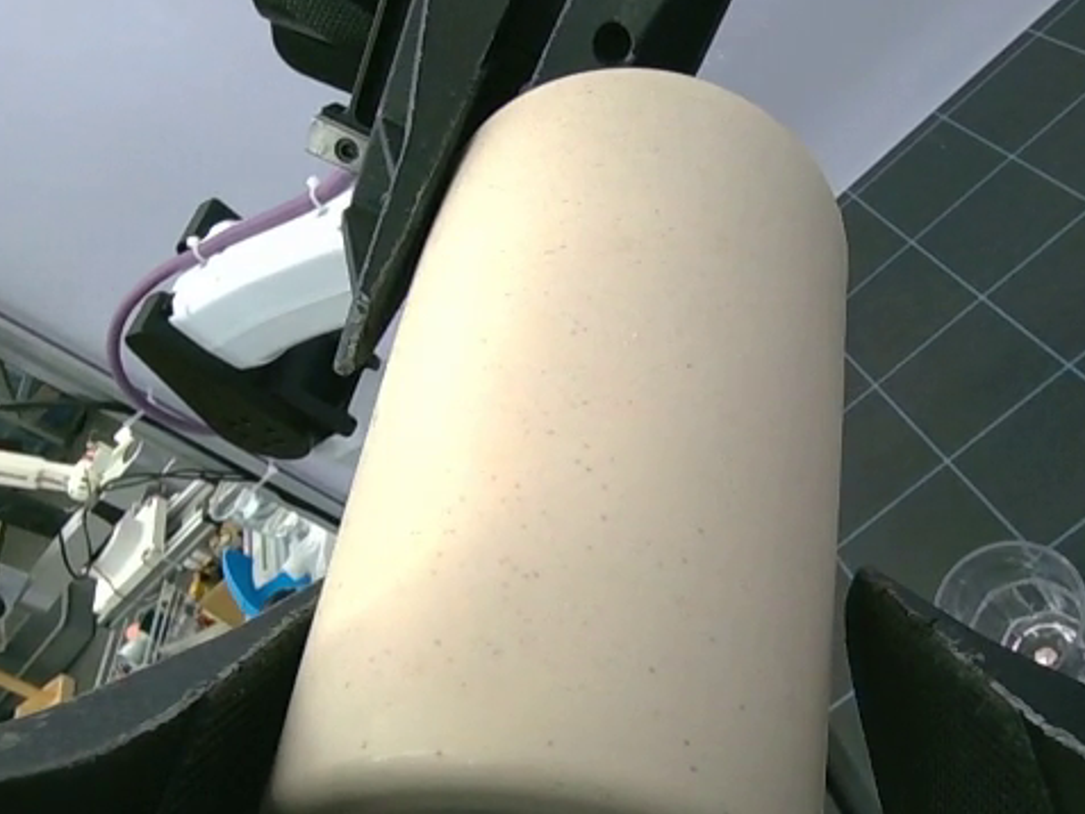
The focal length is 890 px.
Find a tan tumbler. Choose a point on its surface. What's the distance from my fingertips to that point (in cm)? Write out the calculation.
Where the fingertips would meet: at (610, 579), depth ≈ 14.9 cm
Tan tumbler: at (549, 767), depth ≈ 7.8 cm
Forward = object depth − fingertip depth = 7.8 − 14.9 = -7.1 cm
Right of the fingertips ≈ -0.4 cm
Down from the fingertips ≈ 0.8 cm
Distance = √(forward² + right² + down²) = √((-7.1)² + (-0.4)² + 0.8²) = 7.2 cm
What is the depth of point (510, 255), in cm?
12.3
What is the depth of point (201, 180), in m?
0.72
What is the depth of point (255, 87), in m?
0.69
